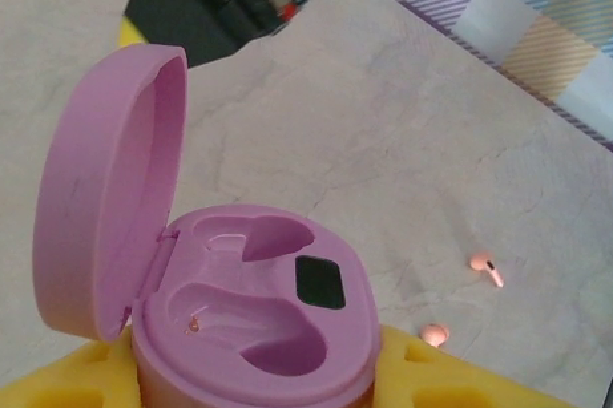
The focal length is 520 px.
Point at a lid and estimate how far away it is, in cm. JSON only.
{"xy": [115, 152], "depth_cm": 5.9}
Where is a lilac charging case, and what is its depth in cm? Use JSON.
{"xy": [250, 305], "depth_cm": 8.5}
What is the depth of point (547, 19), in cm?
68.7
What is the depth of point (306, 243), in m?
0.11
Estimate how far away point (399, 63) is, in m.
0.63
